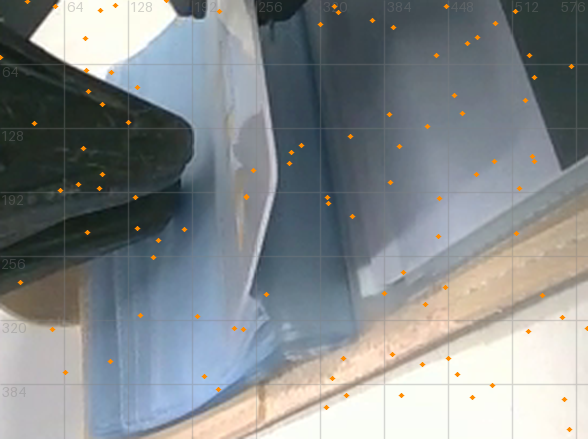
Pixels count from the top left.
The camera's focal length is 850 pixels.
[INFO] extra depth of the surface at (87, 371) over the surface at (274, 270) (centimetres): 5.1
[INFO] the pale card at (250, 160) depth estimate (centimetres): 13.7
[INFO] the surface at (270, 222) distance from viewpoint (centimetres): 13.8
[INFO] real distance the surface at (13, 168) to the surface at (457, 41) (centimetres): 7.7
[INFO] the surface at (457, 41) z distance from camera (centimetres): 12.6
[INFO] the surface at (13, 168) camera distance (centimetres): 14.3
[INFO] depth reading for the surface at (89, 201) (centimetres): 14.8
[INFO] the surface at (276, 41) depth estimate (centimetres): 15.4
